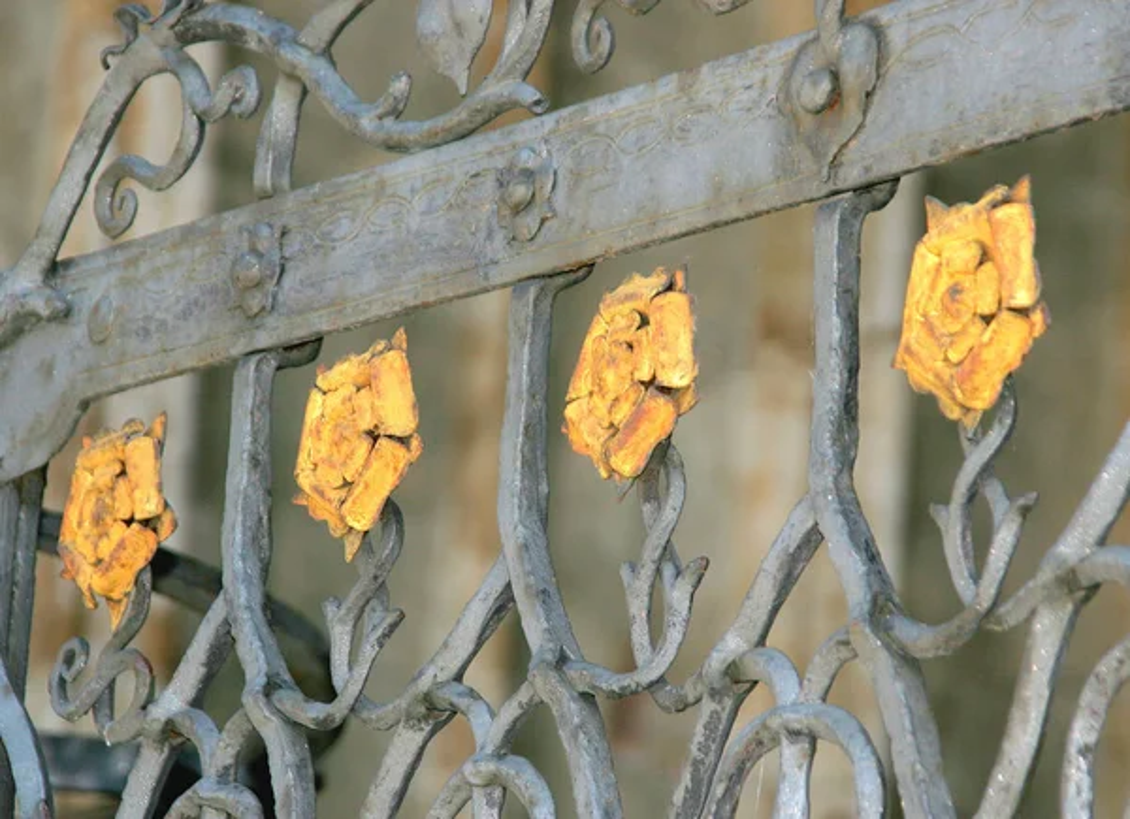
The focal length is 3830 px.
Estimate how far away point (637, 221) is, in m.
1.514
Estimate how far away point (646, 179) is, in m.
1.516
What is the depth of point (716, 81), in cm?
149.9
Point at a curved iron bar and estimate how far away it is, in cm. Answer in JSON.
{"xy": [347, 627], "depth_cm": 156.0}
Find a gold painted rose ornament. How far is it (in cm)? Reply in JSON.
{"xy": [972, 302], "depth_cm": 137.3}
